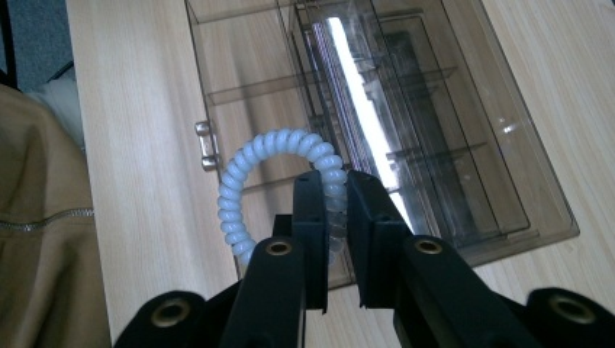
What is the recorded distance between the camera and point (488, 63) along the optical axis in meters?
0.26

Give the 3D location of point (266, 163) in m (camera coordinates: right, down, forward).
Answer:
(-0.038, -0.010, 0.297)

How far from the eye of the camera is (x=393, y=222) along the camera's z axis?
0.07 m

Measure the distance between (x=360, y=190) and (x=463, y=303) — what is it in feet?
0.14

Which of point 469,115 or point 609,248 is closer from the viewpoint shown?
point 469,115

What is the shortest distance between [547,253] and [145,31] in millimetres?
456

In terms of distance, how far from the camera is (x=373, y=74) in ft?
0.73

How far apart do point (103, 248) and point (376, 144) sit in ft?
0.80

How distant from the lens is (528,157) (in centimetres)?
22.1

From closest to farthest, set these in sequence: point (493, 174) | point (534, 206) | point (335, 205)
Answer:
point (335, 205) → point (534, 206) → point (493, 174)

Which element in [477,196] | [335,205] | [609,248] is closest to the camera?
[335,205]

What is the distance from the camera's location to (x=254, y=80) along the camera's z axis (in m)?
0.32

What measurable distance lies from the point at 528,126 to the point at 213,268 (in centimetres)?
27.0

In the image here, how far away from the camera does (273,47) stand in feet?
1.08

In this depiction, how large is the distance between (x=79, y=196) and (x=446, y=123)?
0.36m

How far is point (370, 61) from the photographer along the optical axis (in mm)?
225

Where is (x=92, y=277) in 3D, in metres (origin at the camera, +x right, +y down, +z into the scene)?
(-0.201, 0.097, 0.292)

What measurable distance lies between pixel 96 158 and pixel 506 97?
0.35m

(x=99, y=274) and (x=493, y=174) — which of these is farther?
(x=99, y=274)

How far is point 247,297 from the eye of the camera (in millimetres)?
54

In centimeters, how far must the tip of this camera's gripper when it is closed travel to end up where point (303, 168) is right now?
18.7

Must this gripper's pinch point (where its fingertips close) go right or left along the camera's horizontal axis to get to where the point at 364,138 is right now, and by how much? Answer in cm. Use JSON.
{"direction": "right", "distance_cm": 3.0}

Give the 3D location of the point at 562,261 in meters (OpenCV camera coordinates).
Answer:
(0.244, 0.084, 0.299)

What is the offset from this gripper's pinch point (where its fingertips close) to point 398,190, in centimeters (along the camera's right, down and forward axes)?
(5.0, 0.4, 9.2)

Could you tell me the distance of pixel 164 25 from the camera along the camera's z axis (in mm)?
325

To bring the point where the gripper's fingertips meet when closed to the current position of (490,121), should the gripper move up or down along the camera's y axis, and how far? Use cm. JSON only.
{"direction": "up", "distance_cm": 5.0}

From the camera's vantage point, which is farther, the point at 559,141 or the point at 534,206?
the point at 559,141
